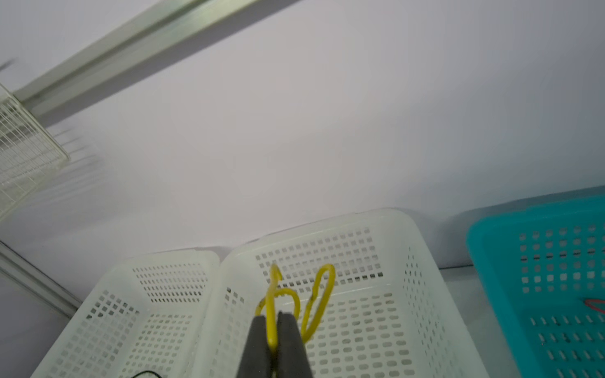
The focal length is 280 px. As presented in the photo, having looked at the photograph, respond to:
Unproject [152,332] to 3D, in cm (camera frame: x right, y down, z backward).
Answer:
(-26.7, 23.7, -47.9)

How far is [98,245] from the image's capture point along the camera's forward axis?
466 mm

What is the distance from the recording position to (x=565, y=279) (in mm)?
322

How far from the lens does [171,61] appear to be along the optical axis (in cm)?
25.2

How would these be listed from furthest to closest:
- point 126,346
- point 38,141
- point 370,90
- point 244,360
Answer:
point 126,346 → point 38,141 → point 370,90 → point 244,360

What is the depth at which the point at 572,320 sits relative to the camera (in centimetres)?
32.1

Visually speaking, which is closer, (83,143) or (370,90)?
(370,90)

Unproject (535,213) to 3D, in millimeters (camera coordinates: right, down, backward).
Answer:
(223, 20, -299)

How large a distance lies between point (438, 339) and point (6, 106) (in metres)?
0.50

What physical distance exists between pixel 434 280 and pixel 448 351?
2.10 inches

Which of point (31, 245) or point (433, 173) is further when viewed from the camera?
point (31, 245)

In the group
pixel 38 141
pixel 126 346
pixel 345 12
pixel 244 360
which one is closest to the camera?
pixel 244 360

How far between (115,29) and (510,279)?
0.46 metres

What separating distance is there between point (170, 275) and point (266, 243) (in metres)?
0.20

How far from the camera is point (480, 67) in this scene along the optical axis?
0.816 feet

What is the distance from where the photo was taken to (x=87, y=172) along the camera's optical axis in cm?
35.4

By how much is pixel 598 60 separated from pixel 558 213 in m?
0.13

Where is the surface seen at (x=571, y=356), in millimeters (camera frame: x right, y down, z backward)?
(249, 145, -302)

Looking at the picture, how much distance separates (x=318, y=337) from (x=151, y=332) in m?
0.31

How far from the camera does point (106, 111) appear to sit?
0.955 feet

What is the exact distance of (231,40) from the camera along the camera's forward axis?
0.24 m

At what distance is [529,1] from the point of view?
217 mm
